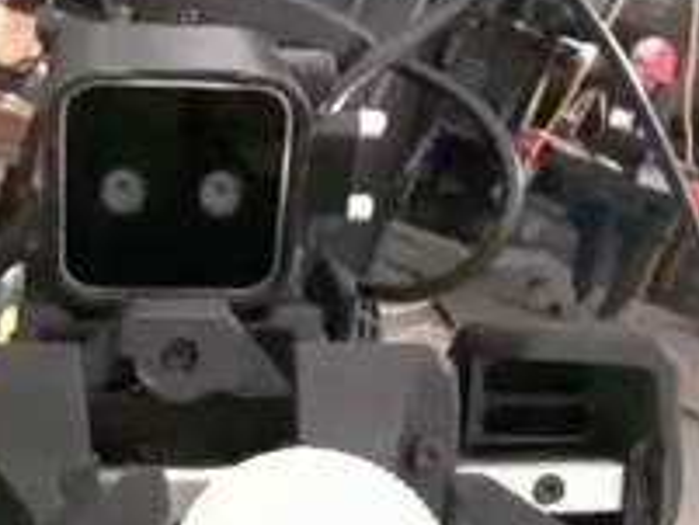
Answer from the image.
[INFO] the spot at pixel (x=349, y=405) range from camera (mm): 179
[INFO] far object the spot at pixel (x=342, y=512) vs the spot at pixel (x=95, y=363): spot at pixel (x=95, y=363)
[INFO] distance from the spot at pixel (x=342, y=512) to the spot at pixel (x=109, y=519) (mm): 20
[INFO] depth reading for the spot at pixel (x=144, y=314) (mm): 198
